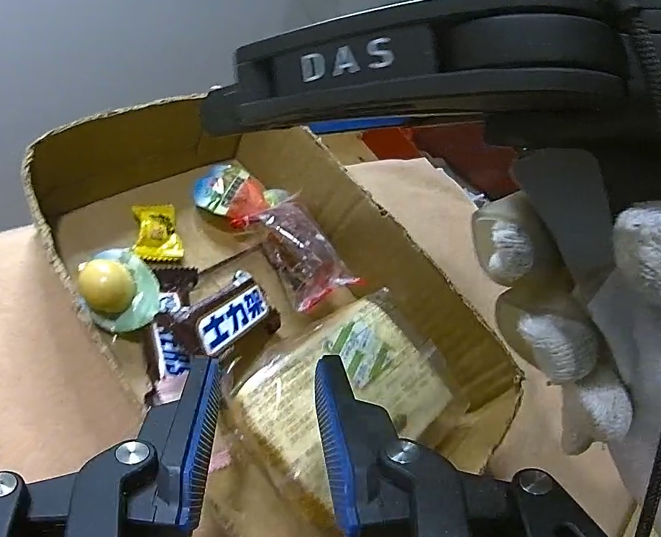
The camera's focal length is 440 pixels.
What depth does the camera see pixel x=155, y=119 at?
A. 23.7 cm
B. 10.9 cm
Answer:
A
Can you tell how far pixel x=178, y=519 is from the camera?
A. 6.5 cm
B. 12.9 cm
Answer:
A
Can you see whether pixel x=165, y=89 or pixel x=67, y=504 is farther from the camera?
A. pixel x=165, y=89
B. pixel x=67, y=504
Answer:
A
